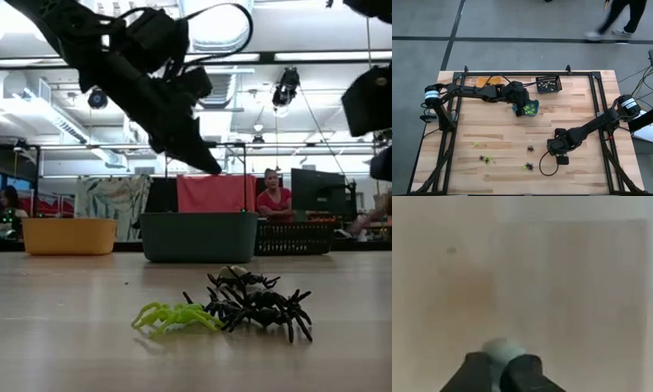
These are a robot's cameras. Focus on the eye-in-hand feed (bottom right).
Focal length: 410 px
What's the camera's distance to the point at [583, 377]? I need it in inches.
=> 4.8 inches
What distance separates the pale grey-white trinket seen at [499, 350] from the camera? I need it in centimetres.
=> 11.6 centimetres
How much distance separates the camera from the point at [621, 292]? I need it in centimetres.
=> 11.9 centimetres
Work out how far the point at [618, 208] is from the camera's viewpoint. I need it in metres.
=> 0.115 metres
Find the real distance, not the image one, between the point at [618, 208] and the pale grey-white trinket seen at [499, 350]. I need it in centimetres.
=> 5.1 centimetres
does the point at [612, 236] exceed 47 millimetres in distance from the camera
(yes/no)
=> Yes
